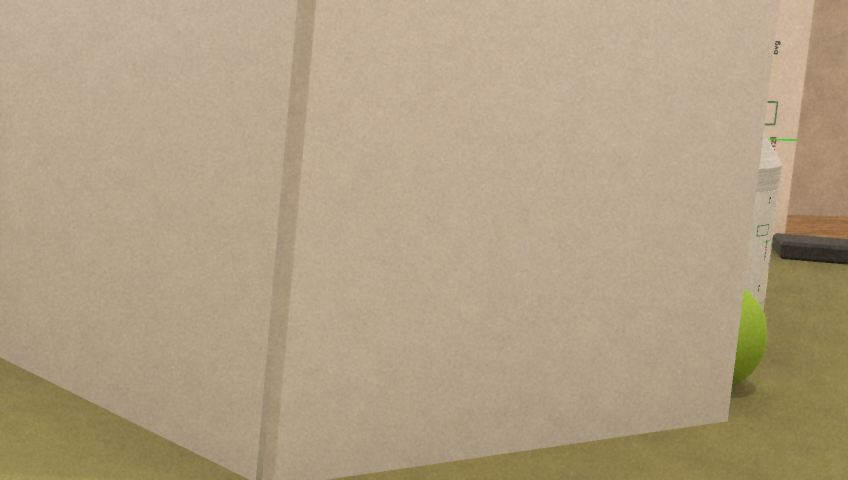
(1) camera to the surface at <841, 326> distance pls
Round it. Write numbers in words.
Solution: One hundred fifty-six centimetres.
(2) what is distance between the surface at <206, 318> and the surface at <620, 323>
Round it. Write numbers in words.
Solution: Twenty-one centimetres.
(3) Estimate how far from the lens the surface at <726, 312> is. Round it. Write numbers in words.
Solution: One hundred thirty-one centimetres.
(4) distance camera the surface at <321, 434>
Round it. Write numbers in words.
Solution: One hundred sixteen centimetres.
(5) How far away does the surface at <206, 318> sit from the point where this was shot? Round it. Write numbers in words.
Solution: One hundred seventeen centimetres.
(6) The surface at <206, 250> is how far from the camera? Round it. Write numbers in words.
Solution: One hundred seventeen centimetres.
